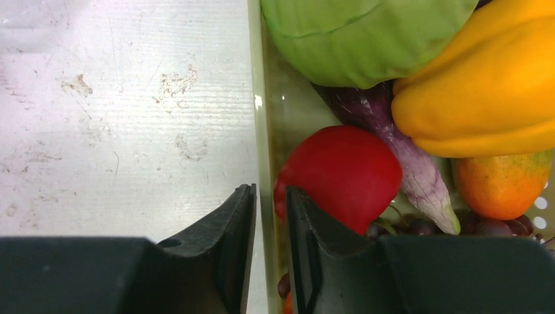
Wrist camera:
(1) Poking the yellow pepper at 472,107 so it drifts toward the red tomato at 341,165: right or left side, as the camera sees it?
Solution: right
(2) Scanning upward from the bottom edge of the image, which of the red tomato at 341,165 or the yellow pepper at 472,107 do you hit last?
Solution: the yellow pepper
(3) Which way, right or left in the camera view, would the red tomato at 341,165 need to slide to close the horizontal gap with the yellow pepper at 472,107?
Solution: right
